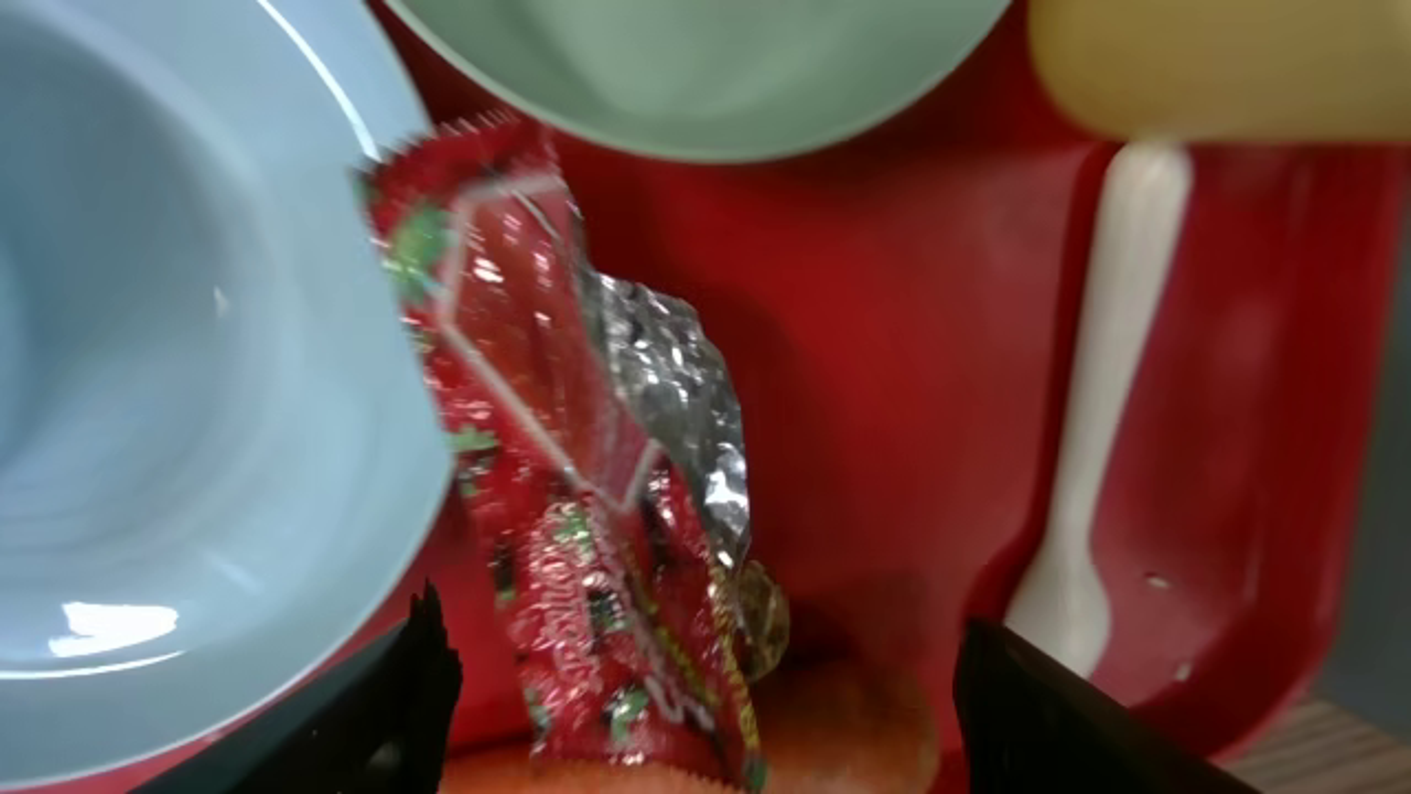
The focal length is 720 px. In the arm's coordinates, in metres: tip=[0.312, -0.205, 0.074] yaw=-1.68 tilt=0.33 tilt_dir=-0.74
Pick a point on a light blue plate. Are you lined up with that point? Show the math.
Light blue plate: at (228, 462)
Spot straight below the gripper: (668, 563)
Gap right in the image: about -0.087 m
Gap up in the image: about 0.009 m
Image right, in the arm's axes = (cos(yaw), sin(yaw)) = (cos(-1.68), sin(-1.68)) = (-0.109, -0.994)
Image up, in the arm's axes = (-sin(yaw), cos(yaw)) = (0.994, -0.109)
Move = gap right * image right + gap up * image up = -0.087 * (-0.109, -0.994) + 0.009 * (0.994, -0.109) = (0.018, 0.085) m
Target = tip + move = (0.312, -0.205) + (0.018, 0.085) = (0.330, -0.120) m
Length of the move = sqrt(0.018^2 + 0.085^2) = 0.087 m
Lined up (within 0.02 m)? 0.087 >= 0.02, so no
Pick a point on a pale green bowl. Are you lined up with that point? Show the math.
Pale green bowl: at (702, 80)
Spot straight below the gripper: (668, 563)
Gap right in the image: about 0.013 m
Gap up in the image: about 0.089 m
Image right, in the arm's axes = (cos(yaw), sin(yaw)) = (cos(-1.68), sin(-1.68)) = (-0.109, -0.994)
Image up, in the arm's axes = (-sin(yaw), cos(yaw)) = (0.994, -0.109)
Move = gap right * image right + gap up * image up = 0.013 * (-0.109, -0.994) + 0.089 * (0.994, -0.109) = (0.087, -0.023) m
Target = tip + move = (0.312, -0.205) + (0.087, -0.023) = (0.399, -0.228) m
Length of the move = sqrt(0.087^2 + (-0.023)^2) = 0.090 m
Lined up (within 0.02 m)? 0.090 >= 0.02, so no
